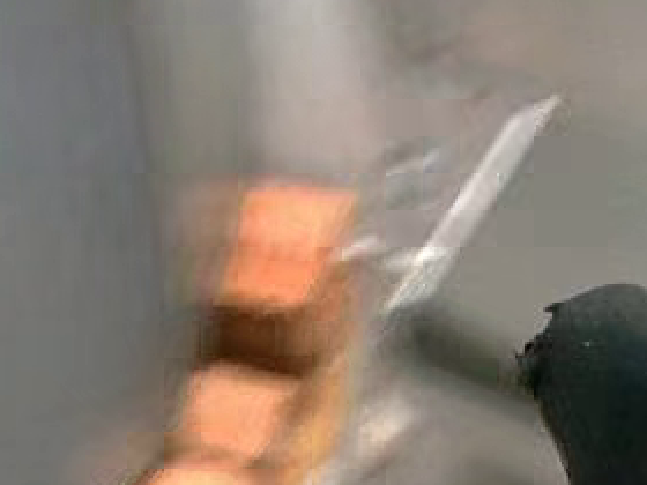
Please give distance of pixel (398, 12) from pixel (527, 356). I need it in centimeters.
34.1 cm.
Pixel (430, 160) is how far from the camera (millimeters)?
556 mm.
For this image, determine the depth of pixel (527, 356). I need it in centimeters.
11.1 cm.
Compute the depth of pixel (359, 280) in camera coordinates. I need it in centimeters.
56.6 cm.
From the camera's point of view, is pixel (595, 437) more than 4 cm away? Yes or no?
Yes.
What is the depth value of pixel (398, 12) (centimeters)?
43.1 cm.
